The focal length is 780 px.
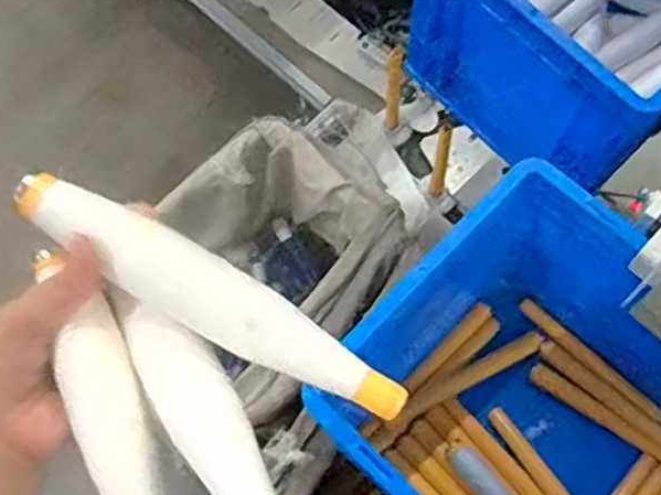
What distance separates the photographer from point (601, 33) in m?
0.936

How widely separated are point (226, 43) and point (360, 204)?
1.983 feet

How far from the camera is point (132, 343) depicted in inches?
15.21

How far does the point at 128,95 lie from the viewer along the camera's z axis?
162.7 cm

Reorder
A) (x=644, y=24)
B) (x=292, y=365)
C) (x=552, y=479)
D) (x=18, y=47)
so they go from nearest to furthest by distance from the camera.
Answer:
1. (x=292, y=365)
2. (x=552, y=479)
3. (x=644, y=24)
4. (x=18, y=47)

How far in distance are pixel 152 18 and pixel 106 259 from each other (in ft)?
4.499

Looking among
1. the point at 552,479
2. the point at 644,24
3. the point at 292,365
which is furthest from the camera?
the point at 644,24

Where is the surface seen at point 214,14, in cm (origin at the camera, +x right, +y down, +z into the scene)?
(-21.3, -43.2, 147.9)

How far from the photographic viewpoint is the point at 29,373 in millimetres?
379

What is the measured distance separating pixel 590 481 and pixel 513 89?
430 mm

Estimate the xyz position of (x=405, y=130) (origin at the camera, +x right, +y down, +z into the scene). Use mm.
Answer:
(127, -196, 1309)

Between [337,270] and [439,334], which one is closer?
[439,334]

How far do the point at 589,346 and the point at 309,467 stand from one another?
1.394 ft

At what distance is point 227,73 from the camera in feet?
5.269

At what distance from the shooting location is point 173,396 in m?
0.377

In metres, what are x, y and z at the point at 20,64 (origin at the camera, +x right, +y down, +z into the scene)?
(-0.646, -0.382, 1.693)

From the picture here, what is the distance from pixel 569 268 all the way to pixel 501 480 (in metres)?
0.237

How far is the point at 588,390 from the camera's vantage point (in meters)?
0.832

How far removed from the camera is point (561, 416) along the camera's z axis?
83.7cm

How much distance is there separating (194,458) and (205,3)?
126.0cm

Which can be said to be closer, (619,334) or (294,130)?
(619,334)

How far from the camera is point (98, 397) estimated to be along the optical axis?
15.11 inches
